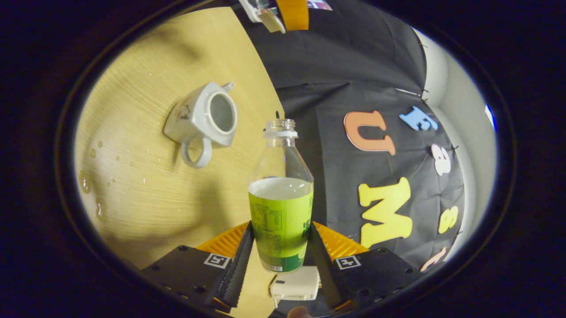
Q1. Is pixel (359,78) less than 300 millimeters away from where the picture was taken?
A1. nope

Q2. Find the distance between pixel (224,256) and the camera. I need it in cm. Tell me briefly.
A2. The camera is separated from pixel (224,256) by 6.6 centimeters.

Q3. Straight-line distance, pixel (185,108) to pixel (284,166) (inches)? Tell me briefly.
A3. distance from pixel (185,108) to pixel (284,166) is roughly 4.0 inches

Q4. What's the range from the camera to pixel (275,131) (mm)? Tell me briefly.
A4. From where the picture was taken, pixel (275,131) is about 114 millimeters away.

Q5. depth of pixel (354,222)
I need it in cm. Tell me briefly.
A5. The distance from the camera to pixel (354,222) is 49.7 centimeters.

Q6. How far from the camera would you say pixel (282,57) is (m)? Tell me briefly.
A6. Pixel (282,57) appears at a camera distance of 0.632 meters.

